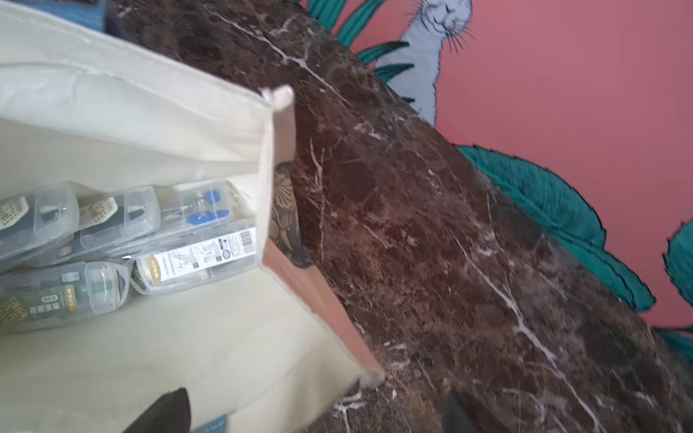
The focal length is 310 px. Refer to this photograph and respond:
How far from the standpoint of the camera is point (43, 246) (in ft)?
0.71

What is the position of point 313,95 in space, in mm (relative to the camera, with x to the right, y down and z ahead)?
(-53, -170, 482)

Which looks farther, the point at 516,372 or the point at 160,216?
the point at 516,372

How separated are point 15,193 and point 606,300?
0.69m

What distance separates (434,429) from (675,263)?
0.34 metres

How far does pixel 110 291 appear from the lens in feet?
0.81

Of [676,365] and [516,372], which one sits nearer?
[516,372]

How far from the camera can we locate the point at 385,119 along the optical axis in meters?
0.50

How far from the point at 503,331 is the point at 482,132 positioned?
25.2 cm

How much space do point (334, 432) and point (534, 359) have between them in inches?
10.55

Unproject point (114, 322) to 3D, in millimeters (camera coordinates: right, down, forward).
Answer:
(-204, 87, 251)

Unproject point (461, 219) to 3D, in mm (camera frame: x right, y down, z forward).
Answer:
(160, 5, 469)

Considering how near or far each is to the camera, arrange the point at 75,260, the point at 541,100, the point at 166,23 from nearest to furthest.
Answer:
the point at 75,260
the point at 541,100
the point at 166,23

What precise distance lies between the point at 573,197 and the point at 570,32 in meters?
0.19

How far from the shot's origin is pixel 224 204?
0.28m

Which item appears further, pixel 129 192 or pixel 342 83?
pixel 342 83

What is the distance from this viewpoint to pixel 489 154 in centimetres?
48.2

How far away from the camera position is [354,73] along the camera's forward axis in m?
0.52

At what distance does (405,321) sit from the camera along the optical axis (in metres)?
0.39

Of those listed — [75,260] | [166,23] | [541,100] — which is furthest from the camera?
[166,23]

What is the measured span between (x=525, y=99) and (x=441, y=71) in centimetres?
11.0

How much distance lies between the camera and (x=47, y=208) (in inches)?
8.62

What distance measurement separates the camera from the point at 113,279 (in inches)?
9.67
